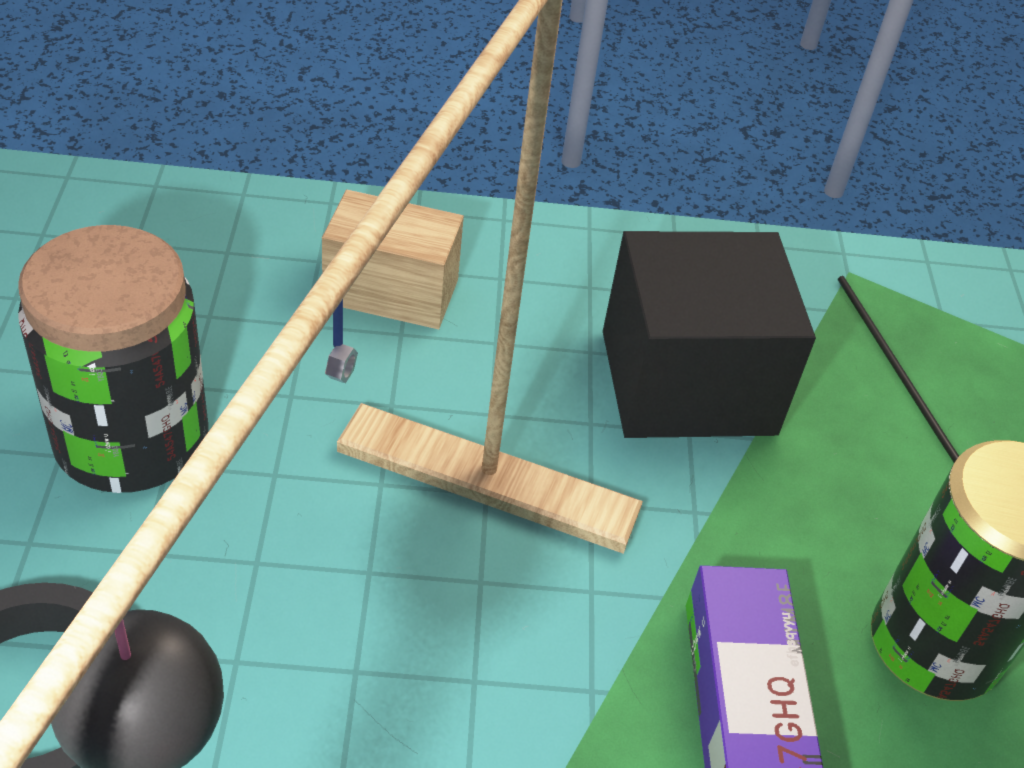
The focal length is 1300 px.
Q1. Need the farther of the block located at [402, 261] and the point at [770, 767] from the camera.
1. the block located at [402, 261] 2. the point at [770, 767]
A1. 1

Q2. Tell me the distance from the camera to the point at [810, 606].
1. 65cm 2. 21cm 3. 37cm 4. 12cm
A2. 1

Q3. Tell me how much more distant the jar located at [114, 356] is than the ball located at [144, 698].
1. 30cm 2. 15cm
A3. 1

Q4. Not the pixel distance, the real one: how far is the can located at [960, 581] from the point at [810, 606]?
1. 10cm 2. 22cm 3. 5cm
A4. 1

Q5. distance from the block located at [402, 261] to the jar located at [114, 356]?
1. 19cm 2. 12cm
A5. 1

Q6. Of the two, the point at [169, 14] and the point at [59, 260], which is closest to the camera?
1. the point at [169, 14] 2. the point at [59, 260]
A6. 2

